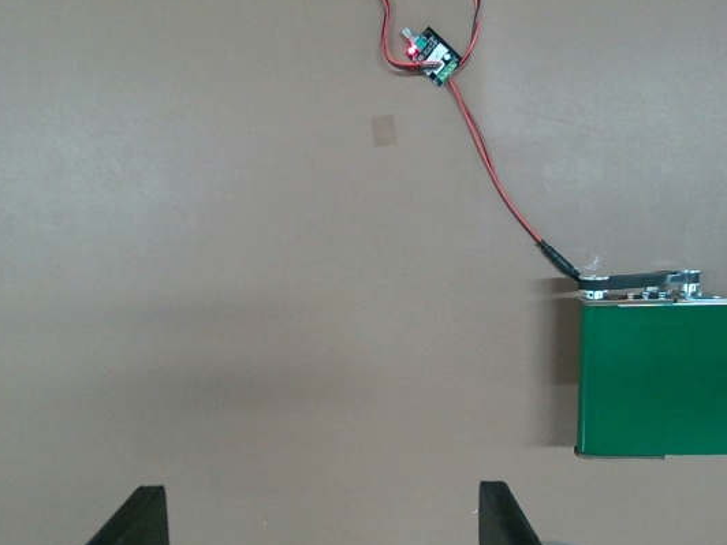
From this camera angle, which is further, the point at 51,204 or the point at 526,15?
the point at 51,204

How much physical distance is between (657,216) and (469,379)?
0.258m

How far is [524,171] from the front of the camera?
551 mm

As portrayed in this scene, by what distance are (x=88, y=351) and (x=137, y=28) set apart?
1.188 feet

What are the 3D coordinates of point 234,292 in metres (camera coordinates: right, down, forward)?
(-0.144, 0.023, 0.588)

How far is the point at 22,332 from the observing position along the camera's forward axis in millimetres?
611

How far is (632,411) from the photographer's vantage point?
502 millimetres

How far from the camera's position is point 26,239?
59.8 cm

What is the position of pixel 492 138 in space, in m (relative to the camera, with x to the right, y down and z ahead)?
(0.132, -0.137, 0.549)

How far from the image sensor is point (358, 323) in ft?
1.909

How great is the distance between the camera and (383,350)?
0.583 meters

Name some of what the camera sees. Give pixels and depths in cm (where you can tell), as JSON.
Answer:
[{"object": "small circuit board", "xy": [432, 56], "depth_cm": 53.7}, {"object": "red wire", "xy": [499, 187]}]

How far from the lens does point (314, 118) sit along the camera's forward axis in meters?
0.560

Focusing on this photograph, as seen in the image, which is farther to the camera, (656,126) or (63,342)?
(63,342)

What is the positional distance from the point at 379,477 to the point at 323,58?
46.3 centimetres

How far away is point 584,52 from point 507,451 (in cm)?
42.6

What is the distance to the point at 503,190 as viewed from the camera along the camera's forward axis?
1.816 ft

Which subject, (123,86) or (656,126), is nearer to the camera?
(656,126)
